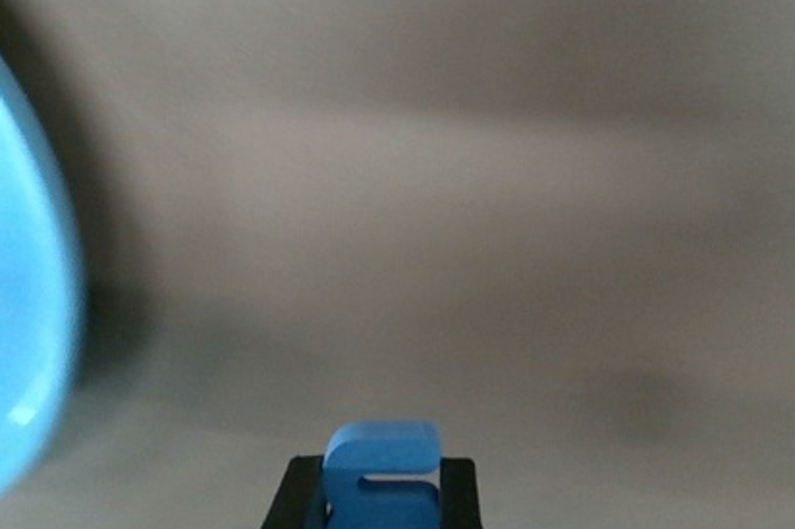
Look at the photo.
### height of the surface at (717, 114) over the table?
approx. 0.0 inches

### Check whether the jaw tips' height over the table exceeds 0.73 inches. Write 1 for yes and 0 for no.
1

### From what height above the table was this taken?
approx. 6.6 inches

